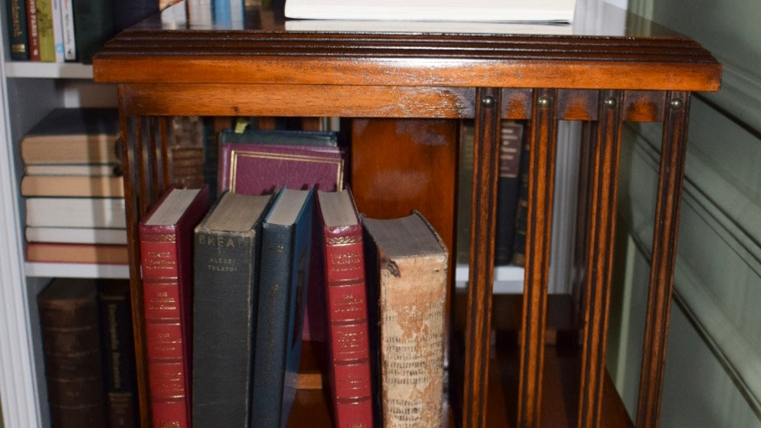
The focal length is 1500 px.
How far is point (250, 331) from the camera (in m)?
1.127
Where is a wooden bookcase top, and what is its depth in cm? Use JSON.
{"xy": [410, 56], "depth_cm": 104.4}
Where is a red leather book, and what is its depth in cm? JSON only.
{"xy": [170, 316], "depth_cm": 112.2}
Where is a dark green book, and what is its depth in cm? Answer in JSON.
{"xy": [225, 325], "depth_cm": 111.8}
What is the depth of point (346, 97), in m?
1.075
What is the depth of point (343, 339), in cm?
114.4
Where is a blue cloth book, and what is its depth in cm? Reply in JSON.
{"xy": [278, 316], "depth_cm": 113.0}
